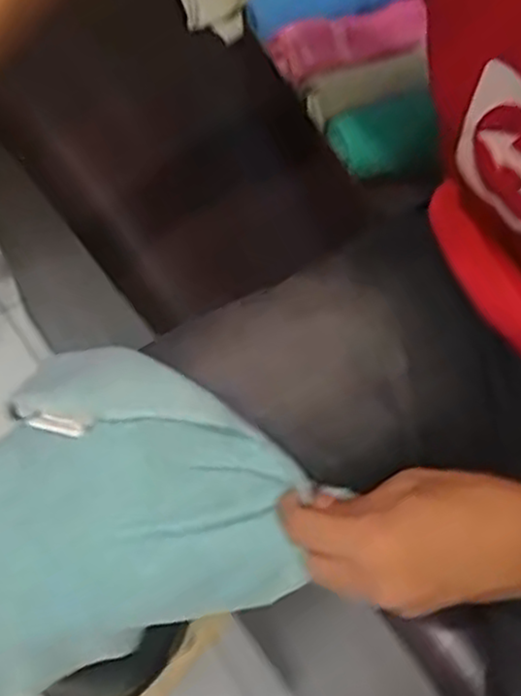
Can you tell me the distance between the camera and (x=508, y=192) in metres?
0.312

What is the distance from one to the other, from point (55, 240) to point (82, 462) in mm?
927

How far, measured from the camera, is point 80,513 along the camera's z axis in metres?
0.377

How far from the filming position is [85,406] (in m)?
0.387

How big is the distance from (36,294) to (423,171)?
0.841m

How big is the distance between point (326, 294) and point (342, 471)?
9.7 centimetres

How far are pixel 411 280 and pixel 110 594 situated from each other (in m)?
0.238

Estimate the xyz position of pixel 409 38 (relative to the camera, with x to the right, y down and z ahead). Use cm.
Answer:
(12.4, -25.7, 61.6)

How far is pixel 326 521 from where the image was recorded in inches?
13.77

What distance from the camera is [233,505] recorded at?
385 millimetres

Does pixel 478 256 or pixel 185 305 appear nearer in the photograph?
pixel 478 256

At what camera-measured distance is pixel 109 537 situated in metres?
0.377

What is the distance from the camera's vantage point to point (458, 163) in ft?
1.090

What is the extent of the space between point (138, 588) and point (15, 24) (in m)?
0.303

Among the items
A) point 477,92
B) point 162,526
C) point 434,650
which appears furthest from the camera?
point 434,650

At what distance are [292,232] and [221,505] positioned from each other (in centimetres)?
25.1

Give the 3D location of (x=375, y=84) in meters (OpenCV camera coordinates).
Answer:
(0.091, -0.208, 0.585)

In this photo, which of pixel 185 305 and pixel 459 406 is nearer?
pixel 459 406

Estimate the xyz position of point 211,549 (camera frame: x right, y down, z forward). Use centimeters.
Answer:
(-2.6, 10.8, 39.1)

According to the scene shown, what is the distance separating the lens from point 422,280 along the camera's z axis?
420 millimetres

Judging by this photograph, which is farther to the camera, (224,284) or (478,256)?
(224,284)

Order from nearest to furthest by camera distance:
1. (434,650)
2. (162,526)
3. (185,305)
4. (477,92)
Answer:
(477,92)
(162,526)
(434,650)
(185,305)

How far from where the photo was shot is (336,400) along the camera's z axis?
1.289 feet
